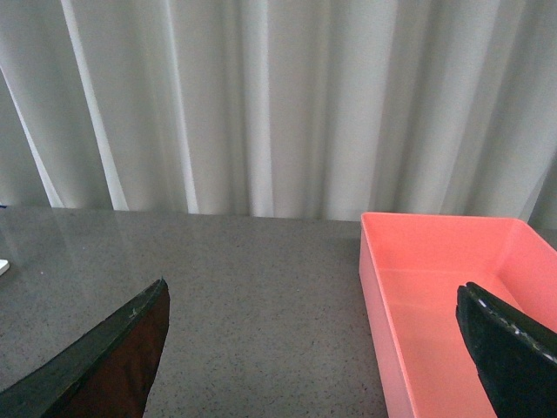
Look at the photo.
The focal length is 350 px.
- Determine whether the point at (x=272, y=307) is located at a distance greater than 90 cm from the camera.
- No
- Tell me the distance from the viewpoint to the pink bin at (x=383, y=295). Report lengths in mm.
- 368 mm
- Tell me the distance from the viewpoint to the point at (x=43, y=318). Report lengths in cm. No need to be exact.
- 49 cm
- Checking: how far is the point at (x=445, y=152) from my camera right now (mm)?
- 620 mm
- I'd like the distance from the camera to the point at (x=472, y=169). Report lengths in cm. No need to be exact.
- 67 cm
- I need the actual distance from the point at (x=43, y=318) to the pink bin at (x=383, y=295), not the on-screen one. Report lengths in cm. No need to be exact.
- 47 cm
